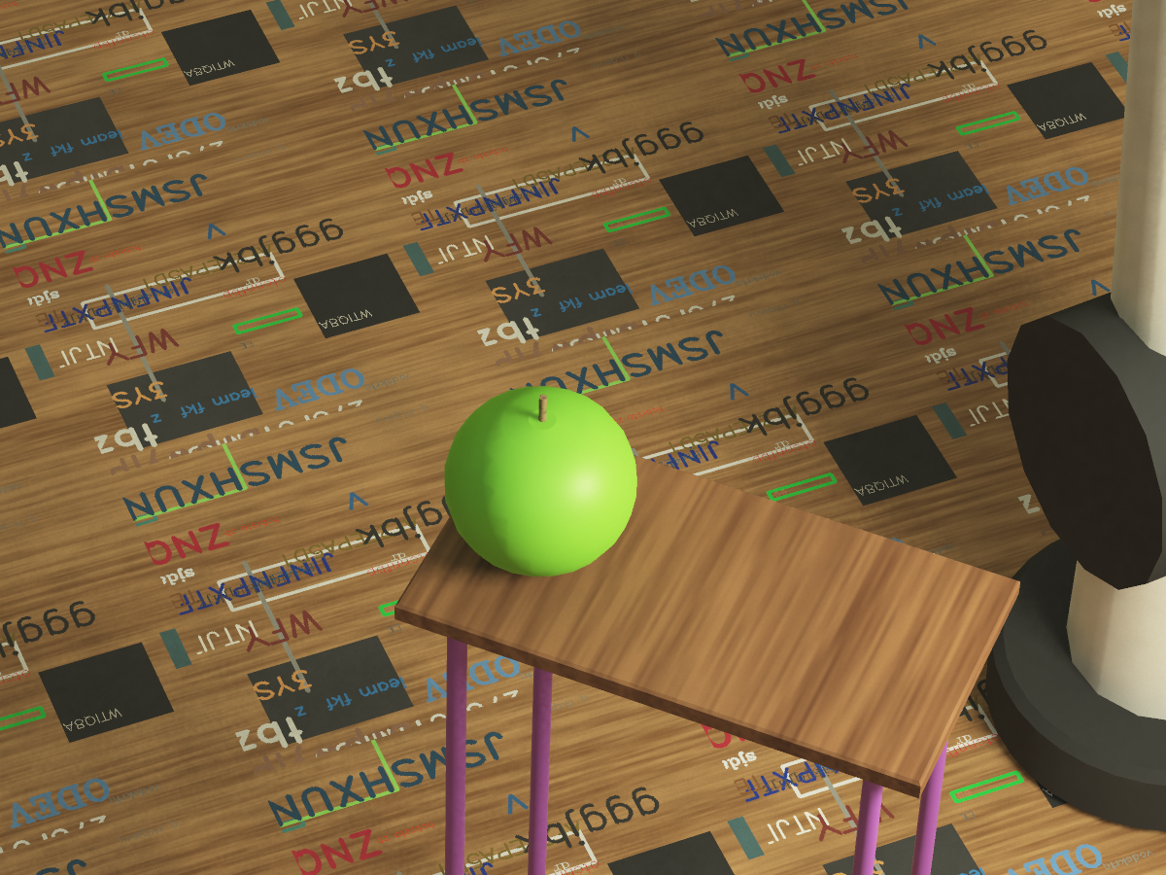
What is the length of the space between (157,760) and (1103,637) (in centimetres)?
36.6

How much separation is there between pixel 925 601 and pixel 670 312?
1.586 feet

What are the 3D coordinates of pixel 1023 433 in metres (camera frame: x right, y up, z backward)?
(0.164, 0.002, -1.692)

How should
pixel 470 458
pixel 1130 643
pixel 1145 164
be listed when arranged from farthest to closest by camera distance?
pixel 1130 643, pixel 1145 164, pixel 470 458

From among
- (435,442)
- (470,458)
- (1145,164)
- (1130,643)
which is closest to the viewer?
(470,458)

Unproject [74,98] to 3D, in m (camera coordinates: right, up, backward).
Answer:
(-0.225, 0.150, -2.019)

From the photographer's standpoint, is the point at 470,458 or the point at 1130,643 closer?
the point at 470,458

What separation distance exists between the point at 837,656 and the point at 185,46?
0.69 metres

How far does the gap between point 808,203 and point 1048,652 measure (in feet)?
0.98

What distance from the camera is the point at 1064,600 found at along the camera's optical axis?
70.17 inches

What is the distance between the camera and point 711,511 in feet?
4.90

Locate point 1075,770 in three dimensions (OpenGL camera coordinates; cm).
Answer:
(18.8, -12.7, -173.7)

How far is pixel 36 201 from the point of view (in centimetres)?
197.2

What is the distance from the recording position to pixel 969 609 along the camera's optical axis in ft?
4.82

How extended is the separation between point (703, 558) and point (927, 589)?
7.3 centimetres

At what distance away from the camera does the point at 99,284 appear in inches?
76.32

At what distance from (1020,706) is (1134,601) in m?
0.07

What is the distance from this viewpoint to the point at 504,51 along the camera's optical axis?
80.64 inches

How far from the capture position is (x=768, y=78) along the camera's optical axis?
204.0 centimetres

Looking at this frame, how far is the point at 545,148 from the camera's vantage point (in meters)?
2.00

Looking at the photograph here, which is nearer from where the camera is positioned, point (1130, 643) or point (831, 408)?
point (1130, 643)

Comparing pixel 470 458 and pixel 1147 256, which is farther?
pixel 1147 256

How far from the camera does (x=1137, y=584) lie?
1.65 m
